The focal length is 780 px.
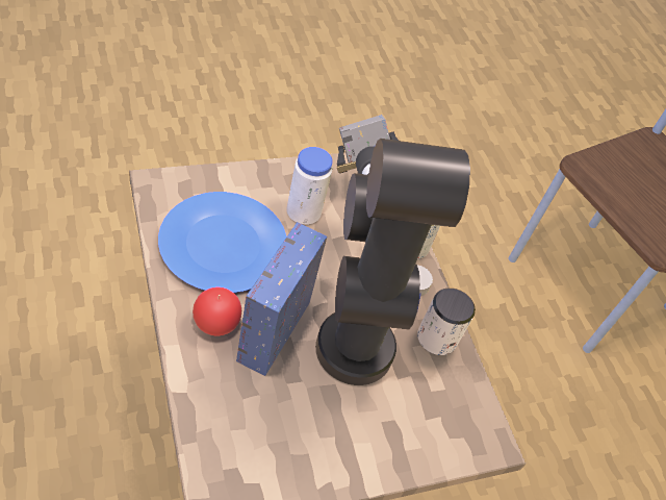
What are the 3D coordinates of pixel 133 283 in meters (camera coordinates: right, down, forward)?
(-0.583, 0.099, 2.276)

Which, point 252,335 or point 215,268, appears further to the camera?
point 215,268

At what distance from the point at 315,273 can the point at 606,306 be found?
1543 millimetres

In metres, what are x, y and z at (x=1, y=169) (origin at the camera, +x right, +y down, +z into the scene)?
(-1.045, -0.254, 2.451)

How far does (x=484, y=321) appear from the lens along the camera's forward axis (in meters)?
2.413

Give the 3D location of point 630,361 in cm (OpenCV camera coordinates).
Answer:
(92.2, 34.7, 241.4)

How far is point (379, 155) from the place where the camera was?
99.7 centimetres

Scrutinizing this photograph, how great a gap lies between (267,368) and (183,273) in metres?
0.238

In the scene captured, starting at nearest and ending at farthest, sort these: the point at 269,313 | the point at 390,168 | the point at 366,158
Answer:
the point at 390,168, the point at 269,313, the point at 366,158

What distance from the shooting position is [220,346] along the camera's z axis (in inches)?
51.53

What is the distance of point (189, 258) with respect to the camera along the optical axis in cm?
140.1

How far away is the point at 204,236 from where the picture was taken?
1439mm

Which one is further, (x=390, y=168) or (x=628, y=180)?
(x=628, y=180)

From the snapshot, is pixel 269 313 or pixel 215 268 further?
pixel 215 268

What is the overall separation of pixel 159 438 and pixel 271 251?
81.4cm

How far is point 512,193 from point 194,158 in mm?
1128

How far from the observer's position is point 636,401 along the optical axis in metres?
2.327

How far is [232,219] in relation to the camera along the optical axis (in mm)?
1477

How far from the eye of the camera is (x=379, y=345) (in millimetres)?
1280

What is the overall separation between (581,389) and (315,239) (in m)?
1.398

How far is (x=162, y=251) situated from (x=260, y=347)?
0.291m

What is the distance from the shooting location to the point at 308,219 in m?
1.486

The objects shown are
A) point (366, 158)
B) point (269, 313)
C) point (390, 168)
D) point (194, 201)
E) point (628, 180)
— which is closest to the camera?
point (390, 168)
